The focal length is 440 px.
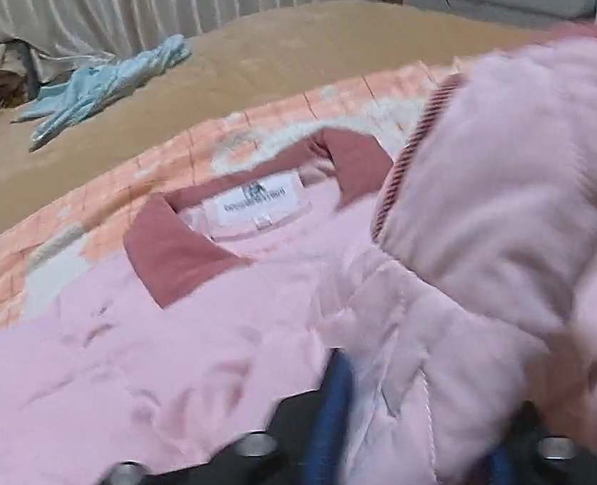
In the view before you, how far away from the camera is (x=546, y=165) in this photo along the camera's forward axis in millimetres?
78

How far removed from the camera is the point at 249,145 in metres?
0.515

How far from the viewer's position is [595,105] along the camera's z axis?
0.076m

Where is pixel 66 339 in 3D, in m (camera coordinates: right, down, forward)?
(-0.173, 0.066, 0.284)

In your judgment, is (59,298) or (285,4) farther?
(285,4)

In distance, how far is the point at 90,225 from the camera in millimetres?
462

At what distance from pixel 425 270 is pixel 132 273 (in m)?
0.281

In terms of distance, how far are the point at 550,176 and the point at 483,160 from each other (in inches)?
0.62

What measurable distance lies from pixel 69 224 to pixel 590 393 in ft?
1.714

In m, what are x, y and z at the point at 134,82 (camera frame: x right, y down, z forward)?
(-0.403, -0.369, 0.942)

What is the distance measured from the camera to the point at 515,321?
0.076 m

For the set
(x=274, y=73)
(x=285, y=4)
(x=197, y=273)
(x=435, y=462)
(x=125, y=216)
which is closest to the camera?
(x=435, y=462)

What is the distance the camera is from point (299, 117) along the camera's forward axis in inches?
21.06

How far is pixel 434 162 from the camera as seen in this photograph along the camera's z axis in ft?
0.321

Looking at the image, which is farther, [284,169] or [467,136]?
[284,169]

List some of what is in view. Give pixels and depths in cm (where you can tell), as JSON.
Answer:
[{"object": "pink quilted jacket", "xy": [134, 361]}, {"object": "dark rose collar", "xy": [177, 262], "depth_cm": 31.3}]

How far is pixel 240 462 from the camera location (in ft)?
0.241
